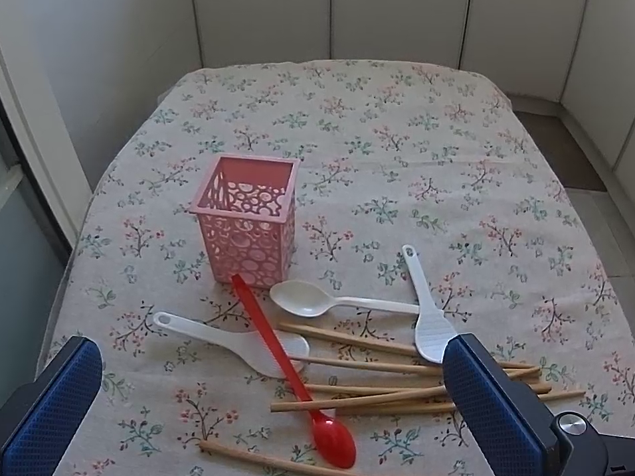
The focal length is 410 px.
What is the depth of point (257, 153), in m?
0.542
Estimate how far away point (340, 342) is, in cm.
34.1
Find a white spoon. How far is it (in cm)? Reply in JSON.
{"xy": [306, 299], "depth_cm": 36.8}
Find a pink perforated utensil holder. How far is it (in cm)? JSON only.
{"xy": [248, 220], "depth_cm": 31.3}
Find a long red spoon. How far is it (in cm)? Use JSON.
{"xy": [296, 372], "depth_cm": 31.3}
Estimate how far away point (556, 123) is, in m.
1.150
